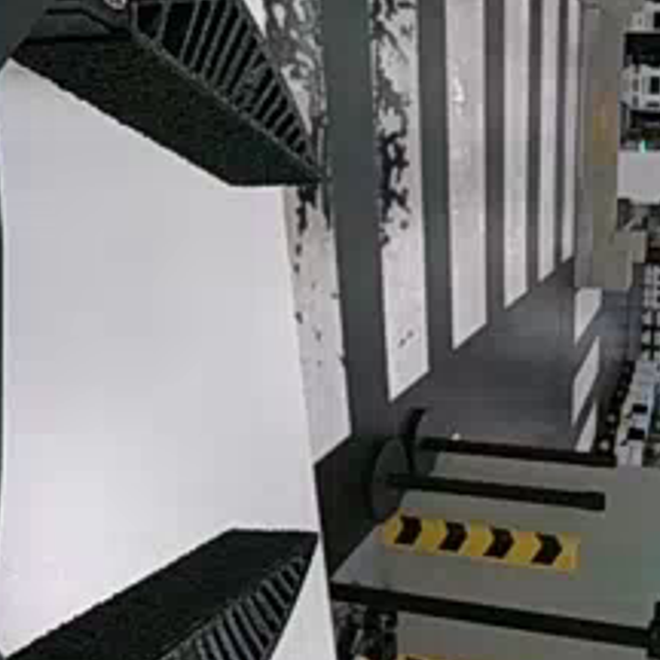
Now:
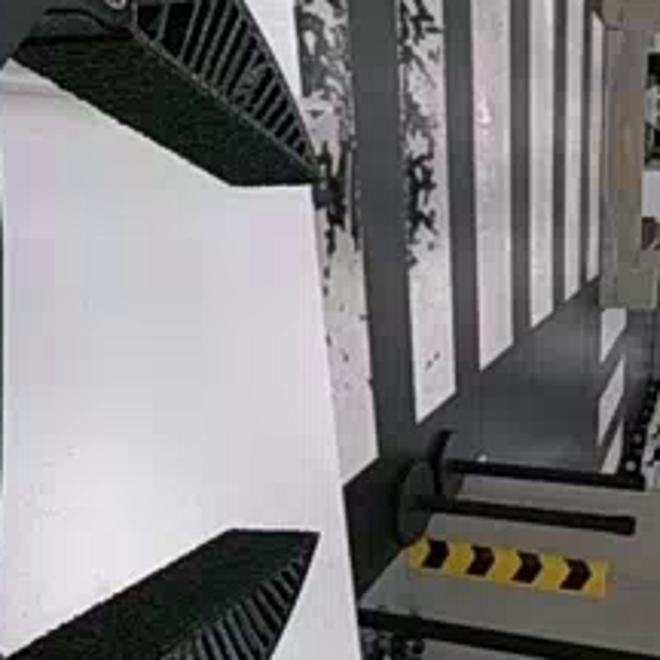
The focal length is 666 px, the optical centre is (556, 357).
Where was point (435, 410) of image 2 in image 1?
[409, 388]
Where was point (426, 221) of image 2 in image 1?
[399, 199]
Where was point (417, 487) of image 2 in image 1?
[390, 464]
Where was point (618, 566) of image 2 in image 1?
[589, 541]
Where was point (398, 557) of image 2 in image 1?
[372, 533]
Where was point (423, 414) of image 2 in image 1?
[396, 391]
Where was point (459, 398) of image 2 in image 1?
[433, 376]
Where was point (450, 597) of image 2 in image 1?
[424, 572]
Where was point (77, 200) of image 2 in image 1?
[50, 173]
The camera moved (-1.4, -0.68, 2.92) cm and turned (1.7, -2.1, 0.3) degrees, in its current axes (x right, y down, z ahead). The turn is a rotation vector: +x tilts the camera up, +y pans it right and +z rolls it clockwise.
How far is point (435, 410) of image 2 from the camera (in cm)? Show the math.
In image 1: (409, 388)
Lens distortion: small
Corrected for the turn = (409, 388) rotated by (-1.7, 2.1, -0.3) degrees = (434, 408)
Parallax in y = 408 - 410 = -2 px, too small to triangulate
Depth ~ 283.1 cm
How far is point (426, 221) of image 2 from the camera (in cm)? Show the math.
In image 1: (399, 199)
Lens distortion: small
Corrected for the turn = (399, 199) rotated by (-1.7, 2.1, -0.3) degrees = (425, 222)
Parallax in x = 425 - 426 = -1 px, too small to triangulate
Depth ~ 260.7 cm
